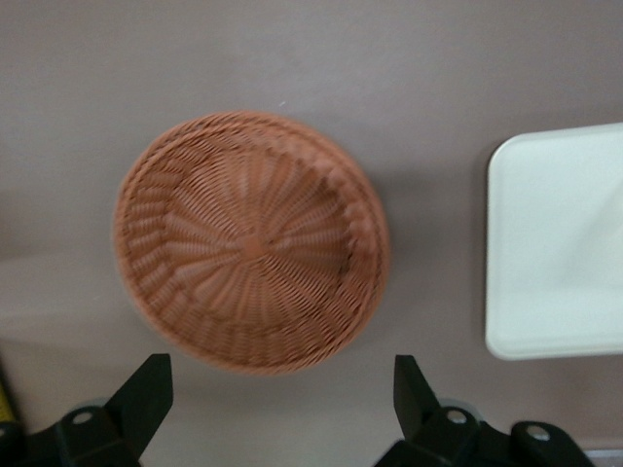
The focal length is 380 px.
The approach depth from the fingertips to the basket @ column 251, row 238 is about 11 inches.
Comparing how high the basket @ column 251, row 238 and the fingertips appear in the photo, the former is higher.
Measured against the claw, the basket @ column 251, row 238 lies left.
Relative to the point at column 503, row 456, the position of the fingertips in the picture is higher.
